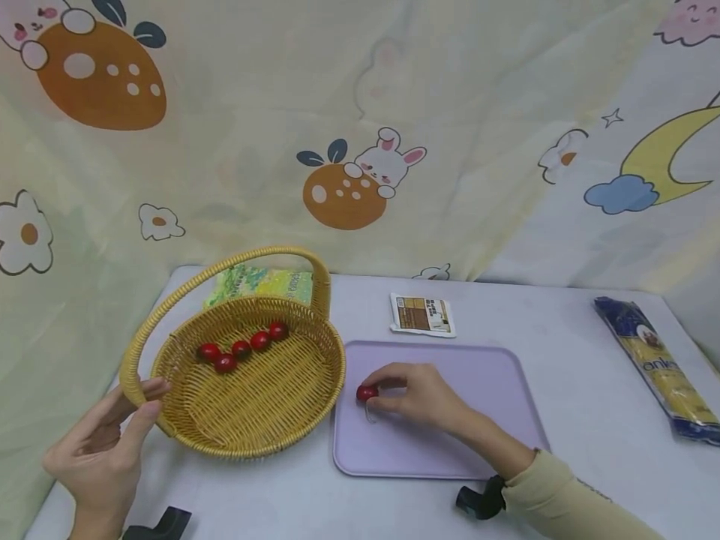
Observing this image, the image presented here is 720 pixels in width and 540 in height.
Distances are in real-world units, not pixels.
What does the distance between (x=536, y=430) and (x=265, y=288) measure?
0.499 m

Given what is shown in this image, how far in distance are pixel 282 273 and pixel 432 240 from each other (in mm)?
291

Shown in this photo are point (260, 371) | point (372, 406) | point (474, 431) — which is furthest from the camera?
point (260, 371)

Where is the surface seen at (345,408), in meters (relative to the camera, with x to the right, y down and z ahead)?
(-0.022, 0.227, 0.517)

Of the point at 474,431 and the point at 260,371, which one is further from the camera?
the point at 260,371

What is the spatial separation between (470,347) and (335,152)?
42.0cm

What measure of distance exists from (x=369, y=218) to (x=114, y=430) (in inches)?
17.58

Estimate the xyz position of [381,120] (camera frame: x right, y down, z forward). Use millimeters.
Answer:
(27, -211, 445)

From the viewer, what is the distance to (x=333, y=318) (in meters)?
0.624

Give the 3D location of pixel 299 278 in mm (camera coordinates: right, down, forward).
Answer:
(-115, 18, 667)

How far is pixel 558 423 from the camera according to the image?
20.46 inches

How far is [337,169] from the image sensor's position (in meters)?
0.508

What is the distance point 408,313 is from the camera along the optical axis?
0.643 m

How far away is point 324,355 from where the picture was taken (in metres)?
0.565

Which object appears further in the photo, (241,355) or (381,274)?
(381,274)

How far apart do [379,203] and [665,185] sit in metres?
0.436

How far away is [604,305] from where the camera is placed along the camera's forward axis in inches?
26.41

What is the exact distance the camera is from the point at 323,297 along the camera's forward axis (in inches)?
19.77

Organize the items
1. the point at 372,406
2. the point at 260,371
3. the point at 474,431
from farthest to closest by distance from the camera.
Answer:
the point at 260,371 > the point at 372,406 > the point at 474,431

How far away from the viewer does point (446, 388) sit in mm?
436

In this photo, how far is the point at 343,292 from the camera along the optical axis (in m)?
0.687

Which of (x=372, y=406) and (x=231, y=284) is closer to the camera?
(x=372, y=406)

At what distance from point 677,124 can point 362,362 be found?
58.1 centimetres
